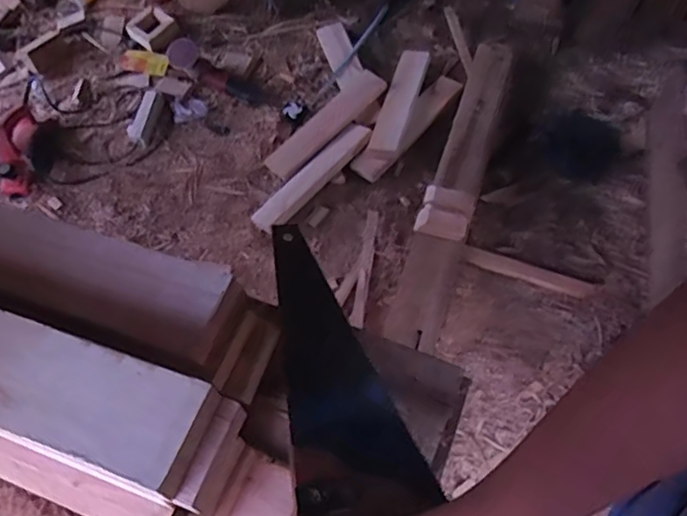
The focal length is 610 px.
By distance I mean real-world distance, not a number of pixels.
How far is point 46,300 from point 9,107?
1.50m

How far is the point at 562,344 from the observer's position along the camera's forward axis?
4.510 ft

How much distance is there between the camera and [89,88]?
181.4 cm

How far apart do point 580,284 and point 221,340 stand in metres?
1.09

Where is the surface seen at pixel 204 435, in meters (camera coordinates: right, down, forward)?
(-0.102, 0.130, 0.447)

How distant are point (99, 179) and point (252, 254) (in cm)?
48.9

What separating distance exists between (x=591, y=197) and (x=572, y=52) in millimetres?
421

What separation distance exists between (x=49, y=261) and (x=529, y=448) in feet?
1.44

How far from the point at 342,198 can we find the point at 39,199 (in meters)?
0.80

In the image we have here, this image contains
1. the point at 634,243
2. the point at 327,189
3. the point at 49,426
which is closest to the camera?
the point at 49,426

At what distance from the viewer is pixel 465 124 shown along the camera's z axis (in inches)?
62.38

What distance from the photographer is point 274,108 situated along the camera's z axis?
1.75 m

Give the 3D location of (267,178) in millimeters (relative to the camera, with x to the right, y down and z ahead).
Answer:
(-206, -216, 1657)

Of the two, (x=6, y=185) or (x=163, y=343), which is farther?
(x=6, y=185)

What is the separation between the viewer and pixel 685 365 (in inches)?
13.78

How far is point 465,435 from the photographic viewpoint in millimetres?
1281

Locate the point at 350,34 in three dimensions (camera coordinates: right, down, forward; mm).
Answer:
(23, -688, 1870)

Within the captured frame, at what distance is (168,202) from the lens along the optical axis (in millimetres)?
1615

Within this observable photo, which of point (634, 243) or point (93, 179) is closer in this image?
point (634, 243)

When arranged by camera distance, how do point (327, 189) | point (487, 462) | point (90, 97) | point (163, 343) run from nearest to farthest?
1. point (163, 343)
2. point (487, 462)
3. point (327, 189)
4. point (90, 97)

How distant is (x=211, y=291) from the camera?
1.758 ft

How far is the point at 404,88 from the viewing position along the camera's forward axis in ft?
5.43

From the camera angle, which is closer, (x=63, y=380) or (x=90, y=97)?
(x=63, y=380)
